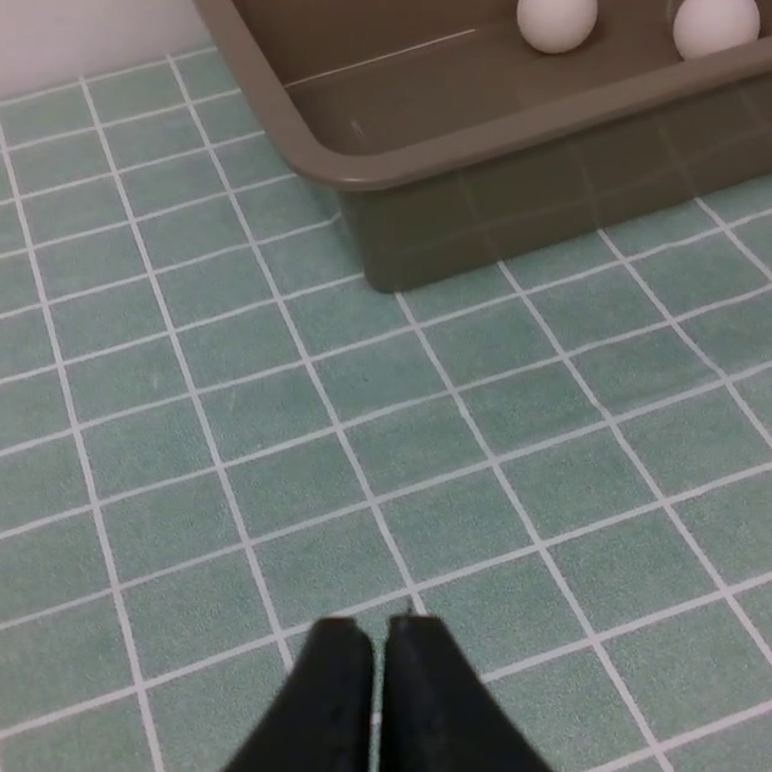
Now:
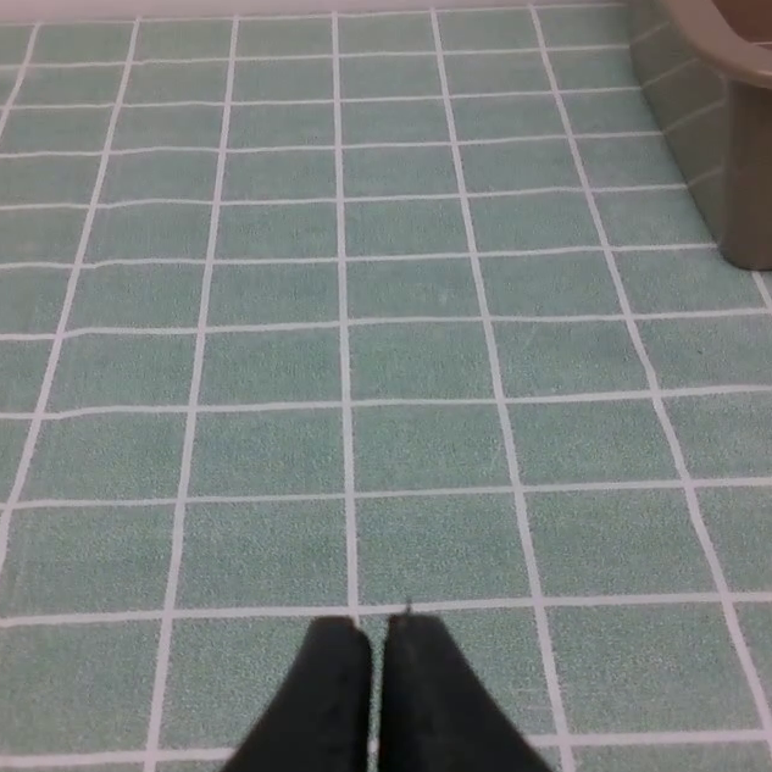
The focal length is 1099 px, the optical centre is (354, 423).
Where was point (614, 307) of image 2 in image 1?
[293, 355]
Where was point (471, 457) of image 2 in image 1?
[206, 526]
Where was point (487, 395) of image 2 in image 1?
[208, 465]
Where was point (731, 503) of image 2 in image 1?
[406, 508]
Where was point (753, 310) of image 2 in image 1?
[400, 330]
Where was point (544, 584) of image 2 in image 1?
[281, 620]
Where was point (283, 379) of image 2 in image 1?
[36, 497]
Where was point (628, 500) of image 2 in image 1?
[331, 528]
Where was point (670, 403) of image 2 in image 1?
[350, 432]
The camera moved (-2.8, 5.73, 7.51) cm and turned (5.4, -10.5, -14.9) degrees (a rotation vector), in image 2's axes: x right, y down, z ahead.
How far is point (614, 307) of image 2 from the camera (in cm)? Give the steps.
Same point in image 1: (293, 355)
Lens distortion: small
Corrected for the turn = (293, 355) rotated by (-5.4, 10.5, 14.9) degrees = (499, 470)
Parallax in y = 470 − 307 = 163 px
Pixels from centre = 470 − 423 = 47 px
Depth = (focal length × move down − pixels from centre × move ahead) / parallax = (1099 × 5.73 − 47 × 7.51) / 163 = (6297.27 − 352.97) / 163 = 5944.3 / 163 = 36.5 cm
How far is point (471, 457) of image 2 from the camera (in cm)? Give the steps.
Same point in image 1: (206, 526)
Lens distortion: small
Corrected for the turn = (206, 526) rotated by (-5.4, 10.5, 14.9) degrees = (371, 614)
Parallax in y = 614 − 457 = 157 px
Pixels from centre = 614 − 423 = 191 px
Depth = (focal length × move down − pixels from centre × move ahead) / parallax = (1099 × 5.73 − 191 × 7.51) / 157 = (6297.27 − 1434.41) / 157 = 4862.86 / 157 = 31.0 cm
